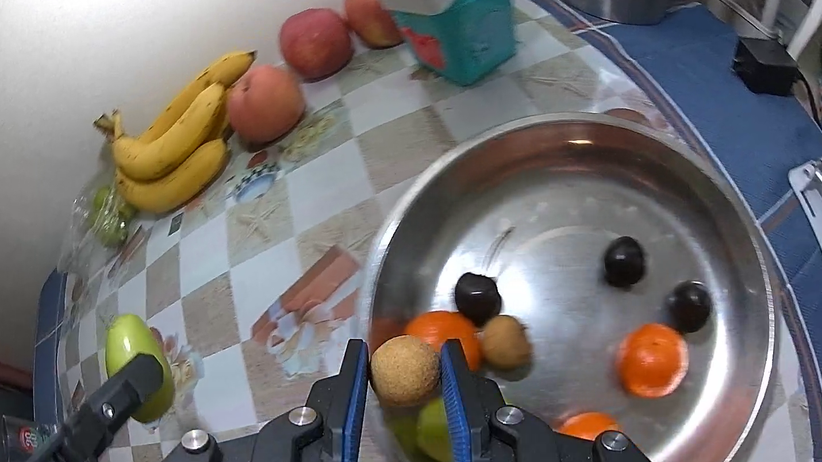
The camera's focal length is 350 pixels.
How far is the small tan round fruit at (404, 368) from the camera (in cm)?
12.0
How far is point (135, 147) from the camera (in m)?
0.29
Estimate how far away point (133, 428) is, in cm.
25.2
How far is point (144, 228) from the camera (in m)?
0.35
